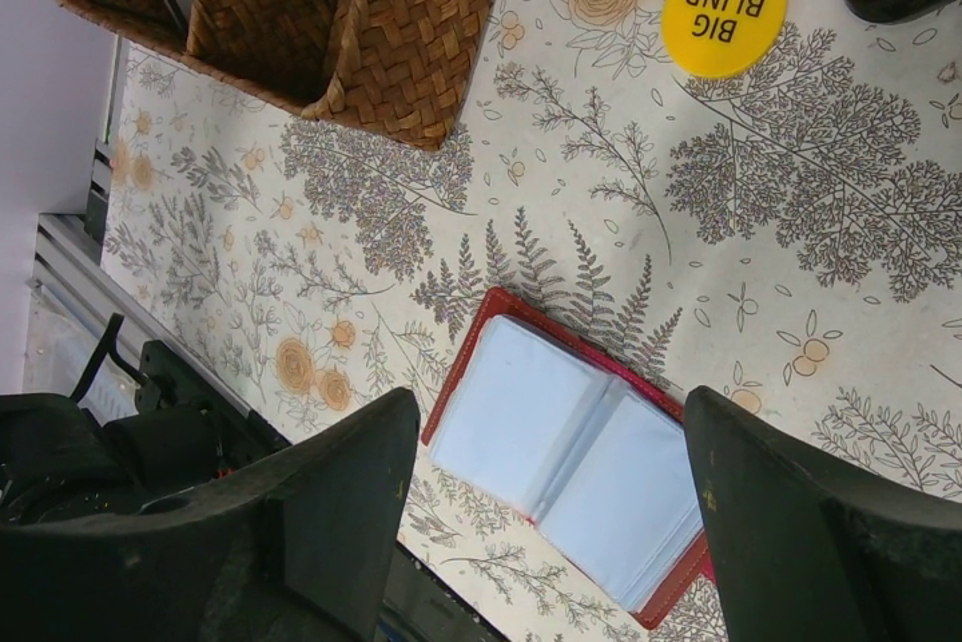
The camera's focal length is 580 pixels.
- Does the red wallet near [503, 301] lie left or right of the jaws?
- From what I can see, left.
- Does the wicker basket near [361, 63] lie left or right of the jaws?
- From what I can see, left.
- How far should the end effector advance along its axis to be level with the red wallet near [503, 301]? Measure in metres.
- Around 0.121 metres to go.
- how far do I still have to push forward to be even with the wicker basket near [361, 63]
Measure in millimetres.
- I'd say 155 millimetres.
